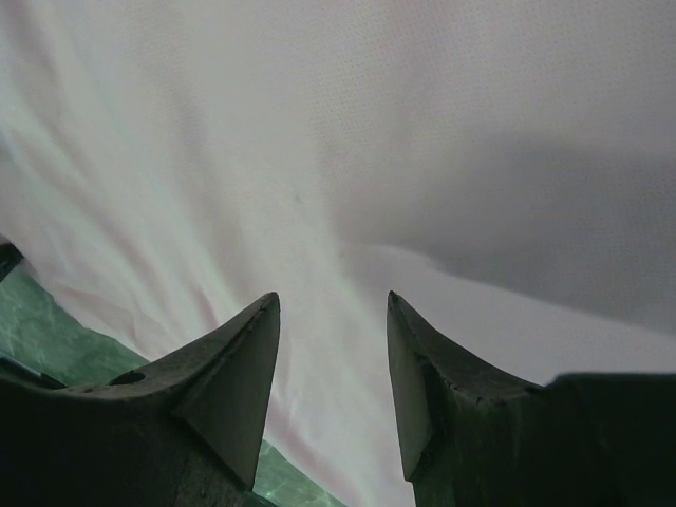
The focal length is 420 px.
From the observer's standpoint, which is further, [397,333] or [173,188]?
[173,188]

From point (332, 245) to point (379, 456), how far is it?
0.150 m

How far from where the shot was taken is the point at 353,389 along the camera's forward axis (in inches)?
9.00

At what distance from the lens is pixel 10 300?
39.5cm

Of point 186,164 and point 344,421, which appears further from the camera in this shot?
point 344,421

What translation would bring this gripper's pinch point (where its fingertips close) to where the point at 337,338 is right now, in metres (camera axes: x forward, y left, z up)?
(0.063, -0.001, -0.026)

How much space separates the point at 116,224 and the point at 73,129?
0.057 m

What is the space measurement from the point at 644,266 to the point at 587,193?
0.100ft

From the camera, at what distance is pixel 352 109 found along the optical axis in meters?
0.145

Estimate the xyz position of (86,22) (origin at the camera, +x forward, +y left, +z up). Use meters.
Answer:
(0.177, 0.112, 0.098)

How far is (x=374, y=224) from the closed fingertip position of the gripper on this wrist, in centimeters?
3.7

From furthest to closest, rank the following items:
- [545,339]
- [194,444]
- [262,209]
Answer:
1. [262,209]
2. [545,339]
3. [194,444]

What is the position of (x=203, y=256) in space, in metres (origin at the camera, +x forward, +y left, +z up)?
(0.225, 0.078, -0.003)

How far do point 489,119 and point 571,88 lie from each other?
0.023 m

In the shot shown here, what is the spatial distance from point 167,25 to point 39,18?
0.078 meters

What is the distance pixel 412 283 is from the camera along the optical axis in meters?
0.173

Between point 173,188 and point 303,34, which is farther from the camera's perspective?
point 173,188

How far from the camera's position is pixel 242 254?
21.0 cm

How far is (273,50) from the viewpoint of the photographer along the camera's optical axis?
0.479ft

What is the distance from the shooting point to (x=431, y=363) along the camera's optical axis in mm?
84

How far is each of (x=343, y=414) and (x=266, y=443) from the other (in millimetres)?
101

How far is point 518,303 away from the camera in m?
0.156

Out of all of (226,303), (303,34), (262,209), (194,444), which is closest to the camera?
(194,444)

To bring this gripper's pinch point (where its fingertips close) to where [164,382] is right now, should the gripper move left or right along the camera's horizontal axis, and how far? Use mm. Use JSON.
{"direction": "left", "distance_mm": 27}

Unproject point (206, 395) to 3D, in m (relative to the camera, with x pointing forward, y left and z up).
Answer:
(0.074, 0.025, -0.026)

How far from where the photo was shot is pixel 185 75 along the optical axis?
16.8 cm

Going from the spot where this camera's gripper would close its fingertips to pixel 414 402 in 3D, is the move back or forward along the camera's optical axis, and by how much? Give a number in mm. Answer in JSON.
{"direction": "back", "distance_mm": 63}
